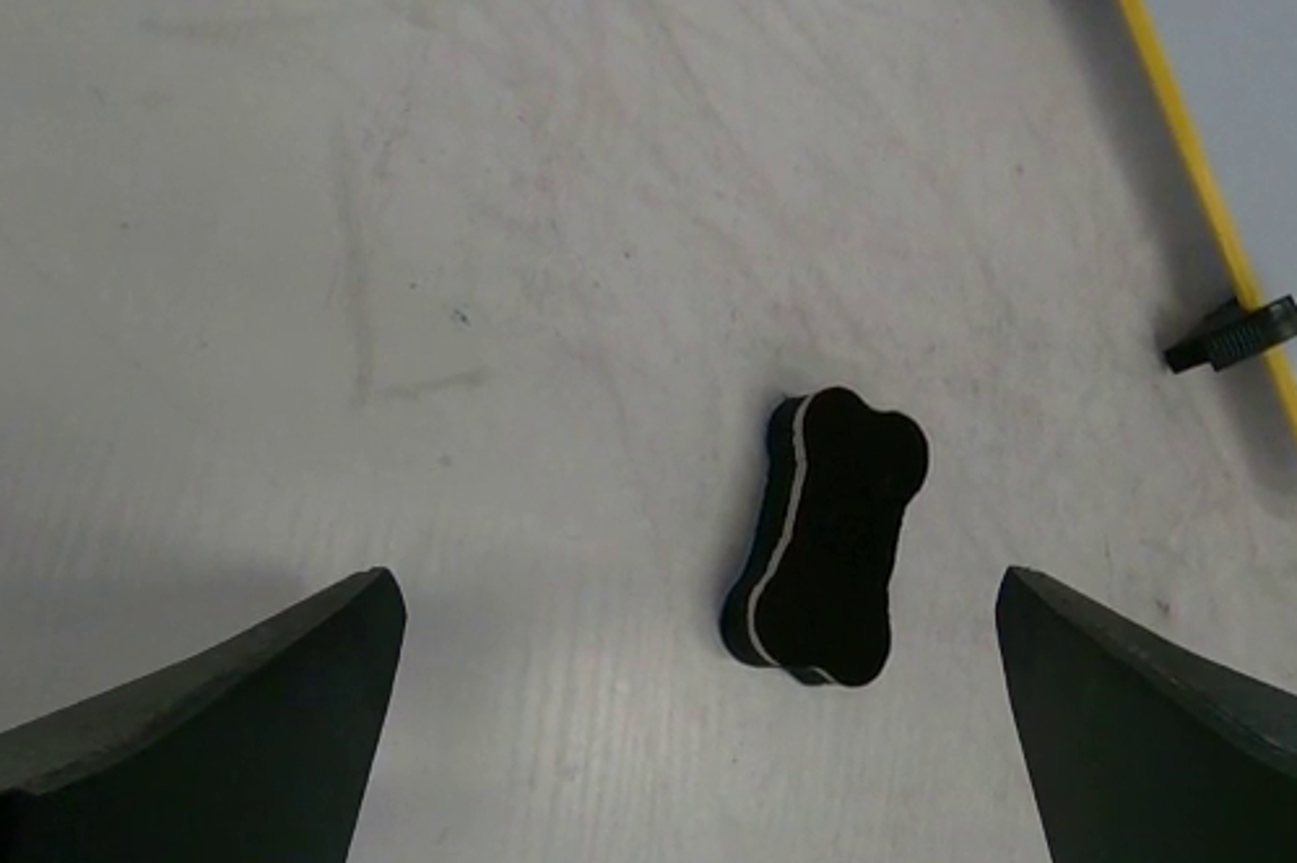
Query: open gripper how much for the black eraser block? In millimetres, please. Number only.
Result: 34
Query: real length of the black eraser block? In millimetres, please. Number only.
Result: 69
